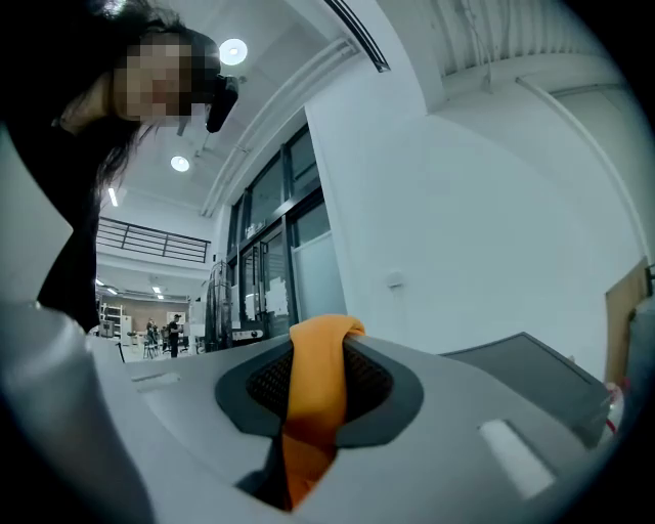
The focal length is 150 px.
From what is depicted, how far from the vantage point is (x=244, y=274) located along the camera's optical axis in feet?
9.923

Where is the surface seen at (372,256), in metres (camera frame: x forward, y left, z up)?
(1.033, -0.320, 0.016)

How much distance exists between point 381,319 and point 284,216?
191.8cm

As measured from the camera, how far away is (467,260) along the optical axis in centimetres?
65.8

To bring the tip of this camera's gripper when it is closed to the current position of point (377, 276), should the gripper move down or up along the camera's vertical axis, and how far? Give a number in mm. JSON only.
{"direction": "down", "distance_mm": 67}

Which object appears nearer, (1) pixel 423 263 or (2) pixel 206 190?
(1) pixel 423 263

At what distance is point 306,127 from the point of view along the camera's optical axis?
2.555 meters

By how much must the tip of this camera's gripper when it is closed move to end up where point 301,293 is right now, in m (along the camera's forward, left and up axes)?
(1.785, 0.291, -0.378)

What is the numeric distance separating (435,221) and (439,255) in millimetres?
203

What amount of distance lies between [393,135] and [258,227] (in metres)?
2.436

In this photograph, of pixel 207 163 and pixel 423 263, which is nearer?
pixel 423 263

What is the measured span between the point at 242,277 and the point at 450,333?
3348 millimetres

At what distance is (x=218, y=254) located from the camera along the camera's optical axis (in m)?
3.595

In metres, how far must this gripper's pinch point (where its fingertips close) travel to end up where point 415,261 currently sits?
0.918

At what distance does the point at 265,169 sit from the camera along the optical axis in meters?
3.312

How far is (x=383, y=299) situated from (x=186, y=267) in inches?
203.40

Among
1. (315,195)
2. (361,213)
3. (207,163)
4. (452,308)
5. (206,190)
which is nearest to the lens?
(452,308)

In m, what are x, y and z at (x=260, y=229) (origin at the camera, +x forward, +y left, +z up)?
(2.571, 1.133, 0.507)

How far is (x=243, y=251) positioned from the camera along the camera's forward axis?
3.042 metres

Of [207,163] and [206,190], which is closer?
[207,163]

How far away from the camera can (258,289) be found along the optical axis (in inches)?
97.02

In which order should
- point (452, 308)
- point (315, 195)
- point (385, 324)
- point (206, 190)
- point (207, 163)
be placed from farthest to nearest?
point (206, 190) → point (207, 163) → point (315, 195) → point (385, 324) → point (452, 308)

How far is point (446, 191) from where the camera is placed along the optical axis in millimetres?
752

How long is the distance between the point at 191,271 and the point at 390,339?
5.239m

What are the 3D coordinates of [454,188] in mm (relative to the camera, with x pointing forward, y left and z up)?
(720, -775, 418)

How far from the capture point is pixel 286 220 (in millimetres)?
2201

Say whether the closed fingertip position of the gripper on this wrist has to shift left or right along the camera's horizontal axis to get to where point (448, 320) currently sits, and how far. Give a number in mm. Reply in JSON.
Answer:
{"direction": "right", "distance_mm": 677}
